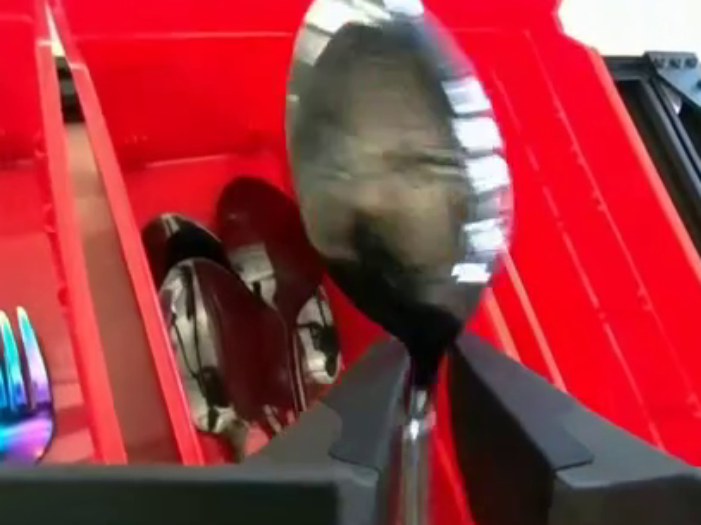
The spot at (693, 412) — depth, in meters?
0.195 meters

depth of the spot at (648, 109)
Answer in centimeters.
37.7 centimeters

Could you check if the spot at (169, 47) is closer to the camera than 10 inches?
Yep

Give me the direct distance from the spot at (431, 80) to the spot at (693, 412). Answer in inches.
7.0 inches

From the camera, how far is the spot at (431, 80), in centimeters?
7.9 centimeters

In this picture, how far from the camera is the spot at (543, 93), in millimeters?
234 millimeters

